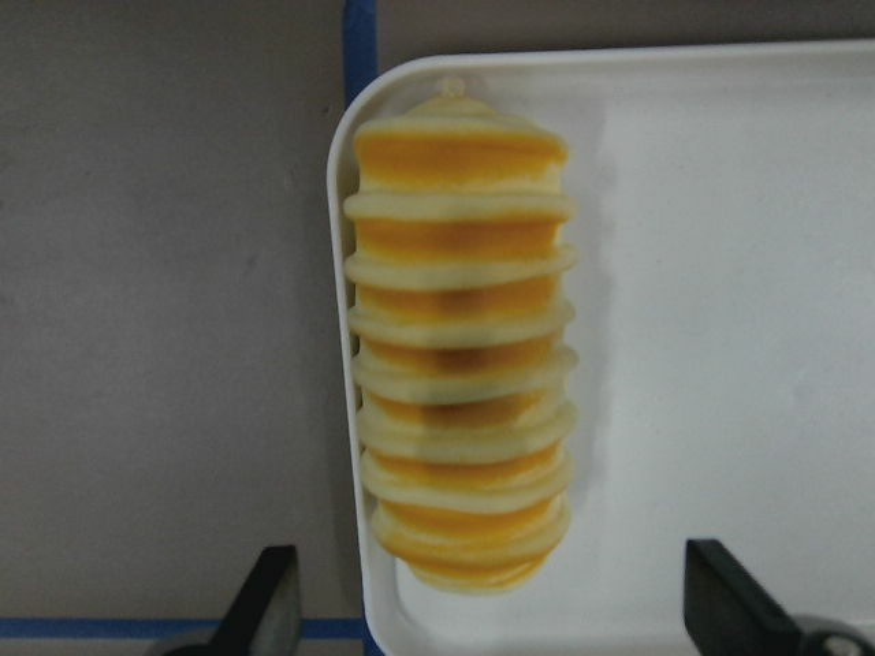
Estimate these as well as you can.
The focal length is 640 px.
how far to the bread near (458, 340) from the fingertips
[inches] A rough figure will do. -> Approximately 2 inches.
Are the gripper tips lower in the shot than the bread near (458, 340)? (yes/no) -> Yes.
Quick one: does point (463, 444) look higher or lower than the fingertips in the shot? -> Higher.
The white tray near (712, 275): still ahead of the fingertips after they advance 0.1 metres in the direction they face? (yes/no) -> No.
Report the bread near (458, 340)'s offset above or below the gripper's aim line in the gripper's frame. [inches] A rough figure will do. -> Up 2 inches.
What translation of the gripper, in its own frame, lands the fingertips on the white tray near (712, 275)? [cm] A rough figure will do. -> Right 8 centimetres, up 7 centimetres, forward 5 centimetres.
